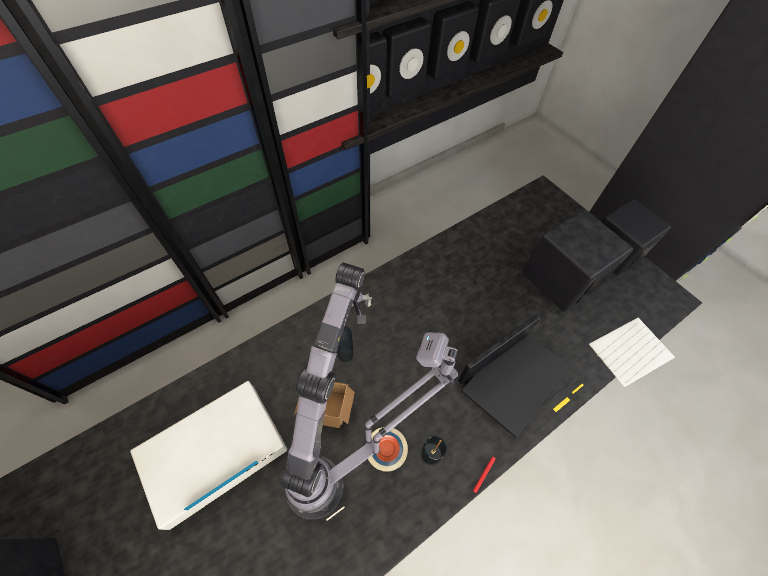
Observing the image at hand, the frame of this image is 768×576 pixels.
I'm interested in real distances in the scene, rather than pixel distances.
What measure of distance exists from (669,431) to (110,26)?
131.26 inches

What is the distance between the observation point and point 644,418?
2.499 meters

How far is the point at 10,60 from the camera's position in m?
1.248

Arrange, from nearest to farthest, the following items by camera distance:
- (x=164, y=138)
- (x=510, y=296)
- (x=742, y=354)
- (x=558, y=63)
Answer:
(x=164, y=138) < (x=510, y=296) < (x=742, y=354) < (x=558, y=63)

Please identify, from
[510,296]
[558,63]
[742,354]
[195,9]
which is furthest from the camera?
[558,63]

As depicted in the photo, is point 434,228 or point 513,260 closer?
point 513,260

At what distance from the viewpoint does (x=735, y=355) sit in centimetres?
273.7

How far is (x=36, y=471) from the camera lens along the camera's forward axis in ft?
4.887

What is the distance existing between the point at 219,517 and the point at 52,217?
135.9 centimetres

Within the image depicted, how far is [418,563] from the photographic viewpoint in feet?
6.823

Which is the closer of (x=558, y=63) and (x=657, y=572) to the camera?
(x=657, y=572)

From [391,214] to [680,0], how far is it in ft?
7.832

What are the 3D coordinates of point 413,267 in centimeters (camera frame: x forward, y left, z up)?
(201.1, -14.6, 10.1)

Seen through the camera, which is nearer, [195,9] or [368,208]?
[195,9]

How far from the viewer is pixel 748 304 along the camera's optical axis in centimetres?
295.3

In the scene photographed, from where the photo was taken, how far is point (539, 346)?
177.8 cm

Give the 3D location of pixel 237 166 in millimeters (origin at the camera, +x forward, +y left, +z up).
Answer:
(2000, 720, 597)

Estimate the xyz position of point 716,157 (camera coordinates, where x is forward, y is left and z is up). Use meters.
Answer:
(2.052, -1.677, 0.658)

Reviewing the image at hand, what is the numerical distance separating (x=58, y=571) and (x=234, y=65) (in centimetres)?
188.9

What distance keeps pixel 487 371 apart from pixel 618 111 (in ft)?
9.490

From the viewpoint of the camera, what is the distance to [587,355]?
1789 mm

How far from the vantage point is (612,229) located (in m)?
1.901

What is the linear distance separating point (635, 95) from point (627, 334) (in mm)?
2375
